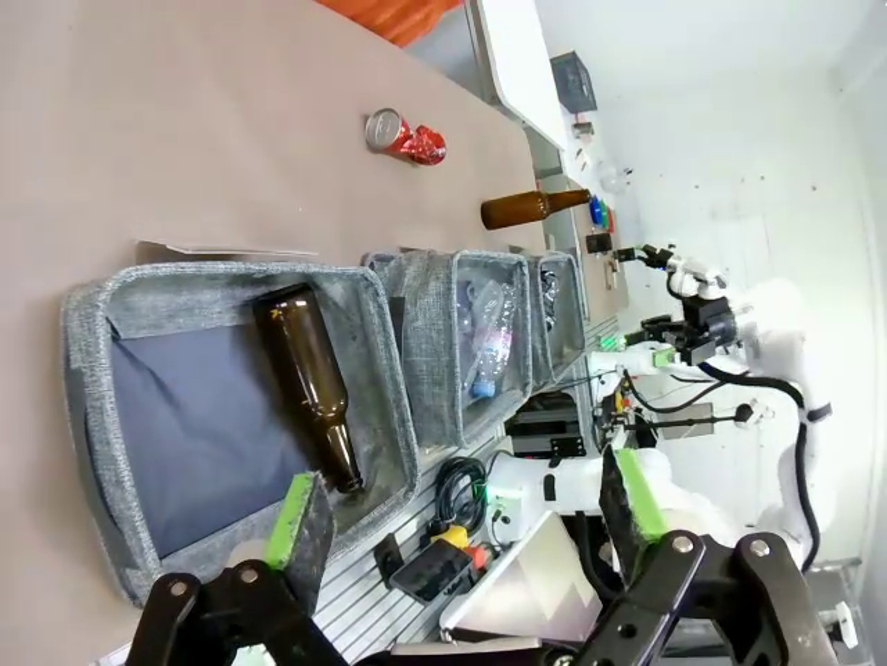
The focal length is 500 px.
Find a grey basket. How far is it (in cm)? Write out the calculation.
Location: (417, 278)
Endpoints: (446, 254), (454, 444)
Apparent size = √((454 − 446)² + (444 − 254)²) = 190 px
Physical size ≈ 20.1 cm
Distance from the camera = focal length × physical size ÷ apparent size = 500 × 20.1 ÷ 190 = 52.9 cm
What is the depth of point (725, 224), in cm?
299.5
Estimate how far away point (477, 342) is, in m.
0.709
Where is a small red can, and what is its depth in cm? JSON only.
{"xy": [390, 135], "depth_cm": 57.0}
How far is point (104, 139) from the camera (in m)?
0.290
